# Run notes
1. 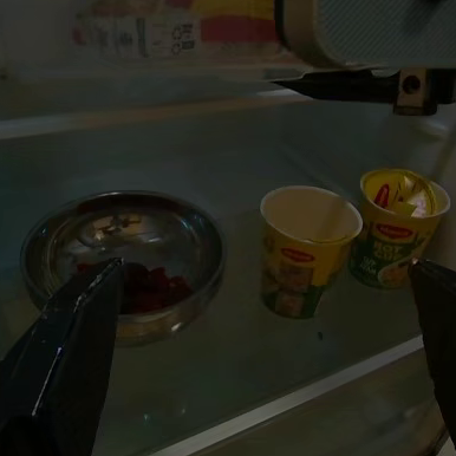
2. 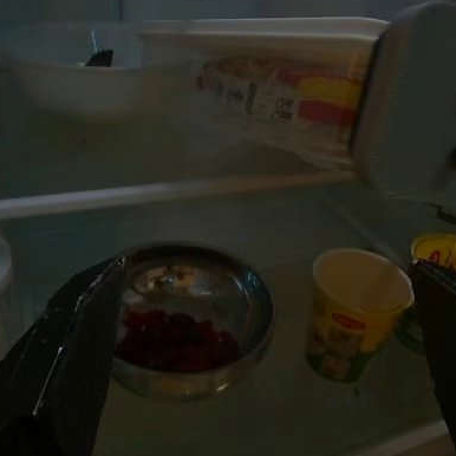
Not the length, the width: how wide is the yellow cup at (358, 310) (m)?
0.07 m or so.
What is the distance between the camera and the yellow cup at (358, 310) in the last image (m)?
Roughly 0.37 m.
